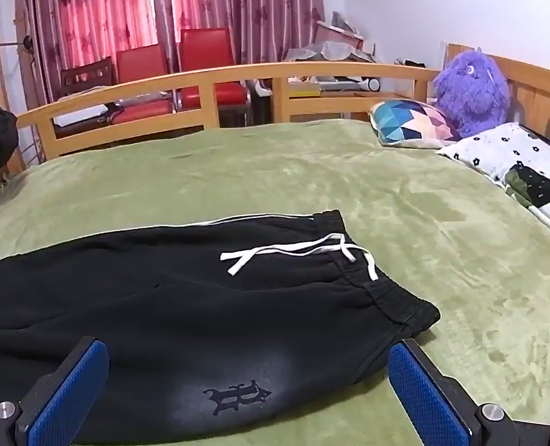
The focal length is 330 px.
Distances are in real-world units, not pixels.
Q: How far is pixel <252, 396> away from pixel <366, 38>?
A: 242.6 centimetres
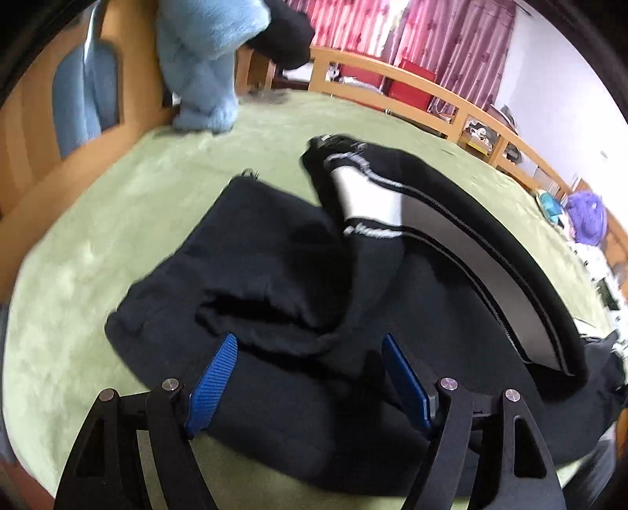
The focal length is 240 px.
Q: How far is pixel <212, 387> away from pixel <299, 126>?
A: 54.6 centimetres
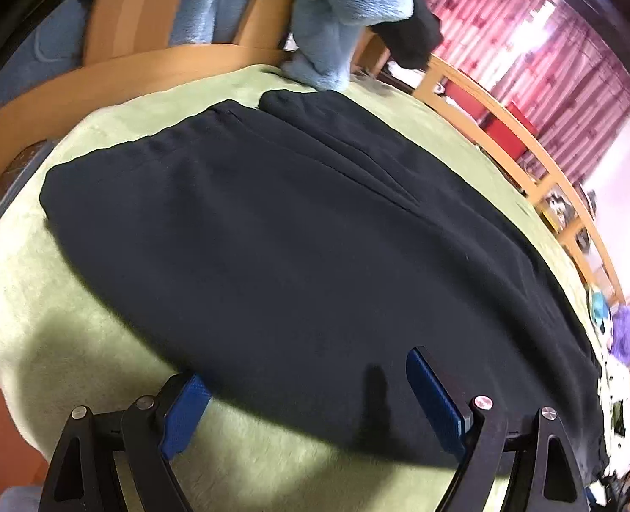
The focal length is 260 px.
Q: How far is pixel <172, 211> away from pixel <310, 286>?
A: 8.7 centimetres
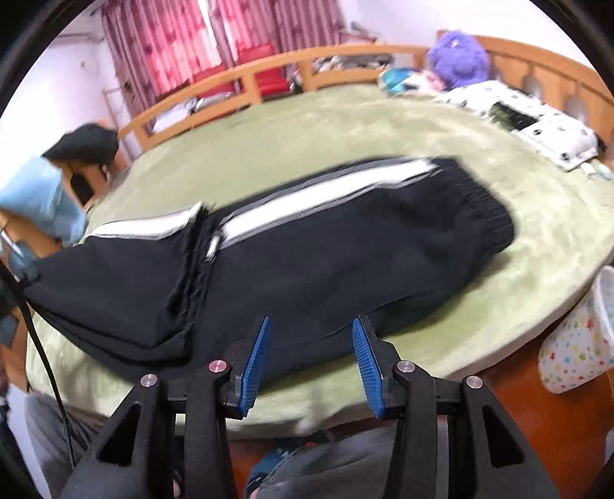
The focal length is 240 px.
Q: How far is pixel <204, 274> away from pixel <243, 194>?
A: 20.8 centimetres
